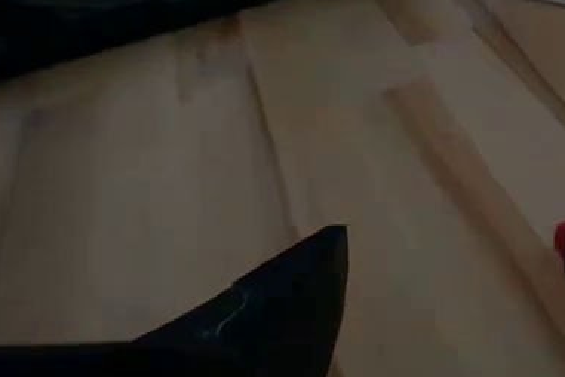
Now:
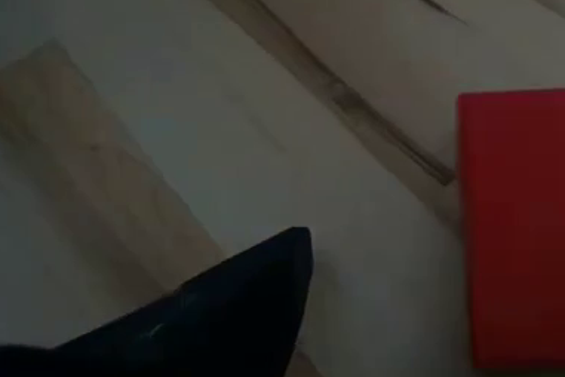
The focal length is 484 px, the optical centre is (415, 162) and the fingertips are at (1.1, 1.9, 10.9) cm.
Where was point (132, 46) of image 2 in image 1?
[470, 90]
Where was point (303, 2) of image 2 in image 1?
out of view
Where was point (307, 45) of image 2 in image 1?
out of view
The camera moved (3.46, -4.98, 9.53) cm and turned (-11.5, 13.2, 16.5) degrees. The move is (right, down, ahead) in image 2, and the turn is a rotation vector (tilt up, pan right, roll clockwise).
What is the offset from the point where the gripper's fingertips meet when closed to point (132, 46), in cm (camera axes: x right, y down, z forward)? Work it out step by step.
In image 1: (470, 90)
Lens distortion: small
Without the rotation = (470, 90) rotated by (11.5, -13.2, -16.5) degrees = (320, -11)
Disparity in x = 320 - 132 = 188 px
Pixels from centre = 320 - 415 = -95 px
Depth = (focal length · move right - pixels from centre · move ahead) / disparity = (484 · 3.46 - (-95) · 9.53) / 188 = (1674.64 - (-905.35)) / 188 = 2579.99 / 188 = 13.7 cm
Right of the camera = (x - centre x) · depth / focal length = (132 - 415) · 13.7 / 484 = -8.0 cm
Down from the camera = (y - centre y) · depth / focal length = (46 - 162) · 13.7 / 484 = -3.3 cm
Offset = (right, down, depth) - fingertips = (-8.0, -3.3, 13.7) - (1.1, 1.9, 10.9) = (-9.1, -5.2, 2.8) cm
Between the fingers? no
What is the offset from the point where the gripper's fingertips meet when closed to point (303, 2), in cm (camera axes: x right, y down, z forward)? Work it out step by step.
In image 1: out of view, so can't triangulate
Estimated depth ≈ 13.6 cm
Right of the camera = (x - centre x) · depth / focal length = (303 - 415) · 13.6 / 484 = -3.1 cm
Down from the camera = (y - centre y) · depth / focal length = (2 - 162) · 13.6 / 484 = -4.5 cm
Offset = (right, down, depth) - fingertips = (-3.1, -4.5, 13.6) - (1.1, 1.9, 10.9) = (-4.2, -6.4, 2.7) cm
Between the fingers? no
